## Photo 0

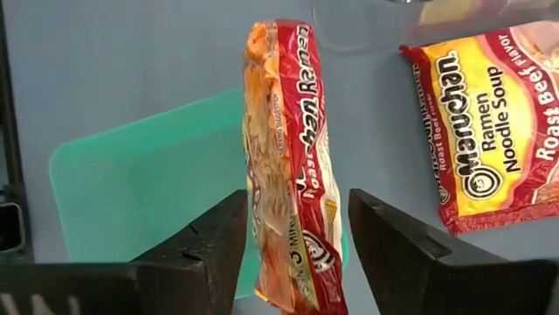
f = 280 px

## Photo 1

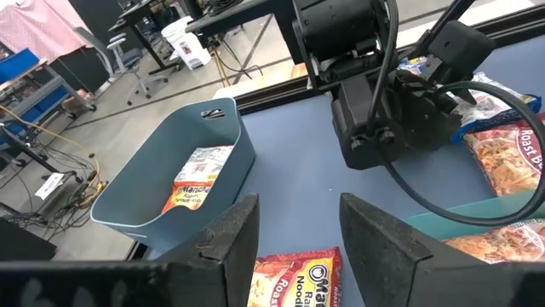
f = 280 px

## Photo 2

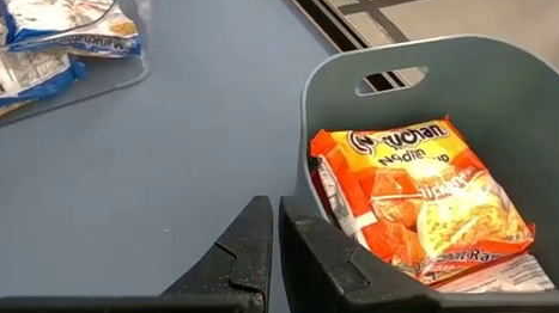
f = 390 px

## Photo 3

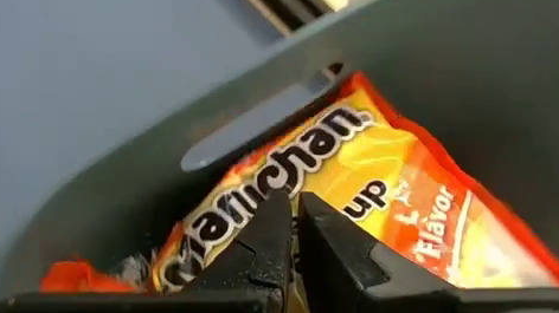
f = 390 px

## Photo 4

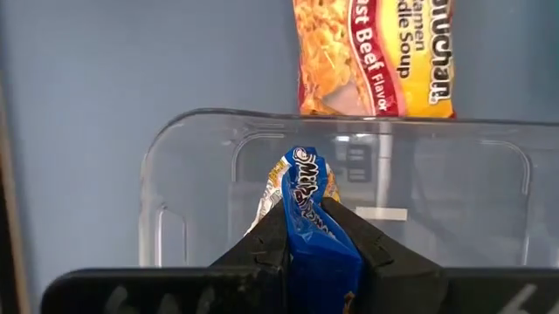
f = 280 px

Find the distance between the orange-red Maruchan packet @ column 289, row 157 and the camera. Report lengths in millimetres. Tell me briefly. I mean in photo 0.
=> I'd estimate 102 millimetres.
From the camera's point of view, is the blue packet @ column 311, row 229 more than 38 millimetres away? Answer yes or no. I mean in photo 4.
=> yes
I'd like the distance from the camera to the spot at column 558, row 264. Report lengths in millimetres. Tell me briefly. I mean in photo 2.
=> It's about 295 millimetres away.
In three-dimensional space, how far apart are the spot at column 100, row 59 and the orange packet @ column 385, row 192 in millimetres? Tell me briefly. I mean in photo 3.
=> It's about 181 millimetres.
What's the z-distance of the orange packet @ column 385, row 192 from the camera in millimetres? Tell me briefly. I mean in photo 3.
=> Depth: 114 millimetres.
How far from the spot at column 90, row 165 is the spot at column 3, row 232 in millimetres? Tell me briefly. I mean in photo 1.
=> Somewhere around 1213 millimetres.
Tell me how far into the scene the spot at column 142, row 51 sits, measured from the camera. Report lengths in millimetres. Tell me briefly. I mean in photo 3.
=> 220 millimetres from the camera.
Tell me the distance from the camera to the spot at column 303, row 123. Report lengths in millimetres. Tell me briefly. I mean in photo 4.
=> 216 millimetres from the camera.
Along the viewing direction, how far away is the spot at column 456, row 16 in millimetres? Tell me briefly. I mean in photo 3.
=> The spot at column 456, row 16 sits about 126 millimetres away.
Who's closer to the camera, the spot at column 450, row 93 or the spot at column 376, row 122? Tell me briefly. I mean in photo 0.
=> Should be the spot at column 450, row 93.
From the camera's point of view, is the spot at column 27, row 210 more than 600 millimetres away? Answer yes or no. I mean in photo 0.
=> no
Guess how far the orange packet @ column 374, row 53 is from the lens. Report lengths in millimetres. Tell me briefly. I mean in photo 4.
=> I'd estimate 173 millimetres.
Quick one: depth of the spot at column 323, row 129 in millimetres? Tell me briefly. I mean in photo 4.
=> Approximately 215 millimetres.
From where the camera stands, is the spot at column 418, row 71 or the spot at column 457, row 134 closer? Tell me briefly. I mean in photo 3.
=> The spot at column 418, row 71 is the nearer one.
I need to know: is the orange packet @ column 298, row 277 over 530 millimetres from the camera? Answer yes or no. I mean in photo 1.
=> no
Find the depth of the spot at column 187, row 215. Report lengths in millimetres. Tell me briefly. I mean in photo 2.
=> 301 millimetres from the camera.
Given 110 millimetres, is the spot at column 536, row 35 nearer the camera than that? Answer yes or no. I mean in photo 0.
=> no
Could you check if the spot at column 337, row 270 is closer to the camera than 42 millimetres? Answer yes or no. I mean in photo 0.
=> no
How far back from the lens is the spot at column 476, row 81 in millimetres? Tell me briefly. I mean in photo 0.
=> 183 millimetres from the camera.
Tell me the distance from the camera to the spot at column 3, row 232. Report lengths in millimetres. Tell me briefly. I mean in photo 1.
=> Somewhere near 1878 millimetres.
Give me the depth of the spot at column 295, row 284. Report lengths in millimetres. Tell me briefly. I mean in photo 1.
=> Depth: 303 millimetres.
